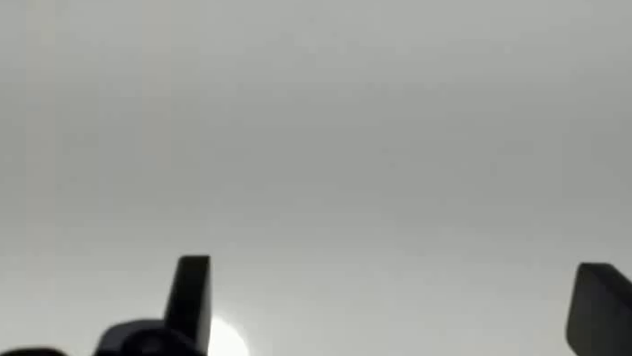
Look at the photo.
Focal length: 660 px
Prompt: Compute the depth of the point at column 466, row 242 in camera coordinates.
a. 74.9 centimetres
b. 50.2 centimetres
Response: b. 50.2 centimetres

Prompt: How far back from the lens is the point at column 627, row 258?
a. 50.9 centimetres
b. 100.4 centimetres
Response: a. 50.9 centimetres

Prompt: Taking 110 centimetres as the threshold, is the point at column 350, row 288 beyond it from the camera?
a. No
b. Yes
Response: a. No

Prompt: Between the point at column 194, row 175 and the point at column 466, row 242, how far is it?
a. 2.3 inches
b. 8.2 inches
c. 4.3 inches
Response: b. 8.2 inches

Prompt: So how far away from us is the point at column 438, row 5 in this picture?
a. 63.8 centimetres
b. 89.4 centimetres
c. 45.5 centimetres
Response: c. 45.5 centimetres

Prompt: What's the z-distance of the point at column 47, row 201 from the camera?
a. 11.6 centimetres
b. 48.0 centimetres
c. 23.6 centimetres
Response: b. 48.0 centimetres

